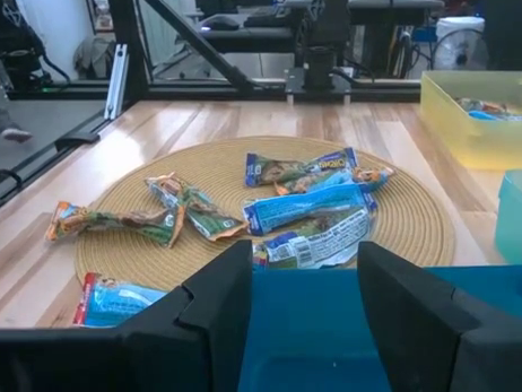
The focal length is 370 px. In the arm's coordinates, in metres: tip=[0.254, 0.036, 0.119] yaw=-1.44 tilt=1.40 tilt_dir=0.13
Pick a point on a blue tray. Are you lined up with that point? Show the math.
Blue tray: pixel (311, 353)
Spot straight below the gripper: below the image
Gap right in the image ≈ 0.018 m
Gap up in the image ≈ 0.064 m
Image right, in the arm's axes = (cos(yaw), sin(yaw)) = (cos(-1.44), sin(-1.44)) = (0.130, -0.991)
Image up, in the arm's axes = (-sin(yaw), cos(yaw)) = (0.991, 0.130)
Move = gap right × image right + gap up × image up = 0.018 × (0.130, -0.991) + 0.064 × (0.991, 0.130) = (0.066, -0.010) m
Goal = tip + move = (0.254, 0.036) + (0.066, -0.010) = (0.320, 0.026) m
Length of the move = √(0.066² + (-0.010)²) = 0.067 m
Lined up (within 0.02 m)? 0.067 ≥ 0.02, so no
